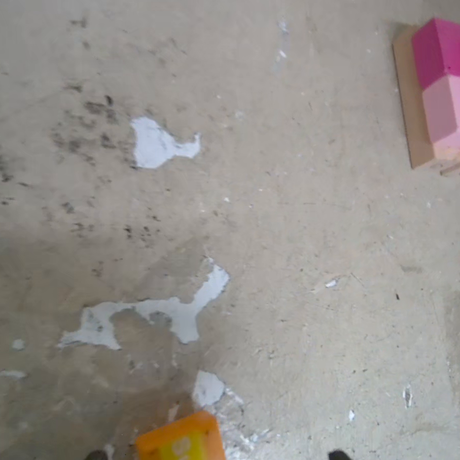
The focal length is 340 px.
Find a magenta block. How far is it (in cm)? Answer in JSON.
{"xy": [441, 40], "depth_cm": 17.8}
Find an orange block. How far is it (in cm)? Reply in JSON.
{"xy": [181, 451], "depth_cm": 11.9}
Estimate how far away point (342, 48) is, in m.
0.192
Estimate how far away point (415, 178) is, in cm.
20.1
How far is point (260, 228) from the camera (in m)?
0.158
